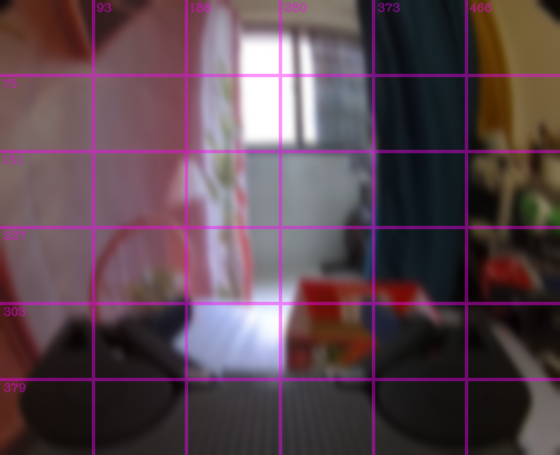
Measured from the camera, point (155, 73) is 48.5 cm away.
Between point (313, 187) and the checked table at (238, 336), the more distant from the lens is point (313, 187).
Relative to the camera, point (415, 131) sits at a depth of 55.7 cm.
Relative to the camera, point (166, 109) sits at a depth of 55.8 cm.
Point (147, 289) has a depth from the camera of 54.5 cm.
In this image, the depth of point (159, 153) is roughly 56.0 cm.
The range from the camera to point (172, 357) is 6.8 cm.
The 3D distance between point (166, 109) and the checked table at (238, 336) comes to 59.1 cm.
